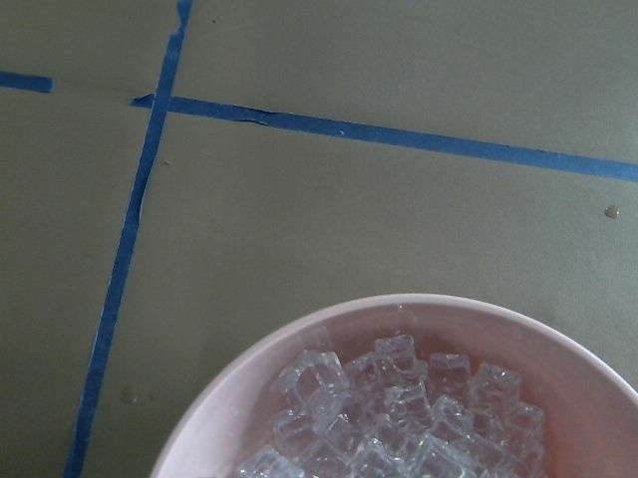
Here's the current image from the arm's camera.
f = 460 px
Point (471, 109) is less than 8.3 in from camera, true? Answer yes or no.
No.
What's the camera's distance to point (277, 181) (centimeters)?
It's about 27.8 cm away.
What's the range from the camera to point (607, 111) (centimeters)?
Roughly 27.6 cm from the viewpoint.
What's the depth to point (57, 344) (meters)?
Around 0.271 m.
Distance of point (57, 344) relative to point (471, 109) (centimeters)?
approx 28.4 cm
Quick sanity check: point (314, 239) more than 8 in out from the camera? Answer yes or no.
Yes.
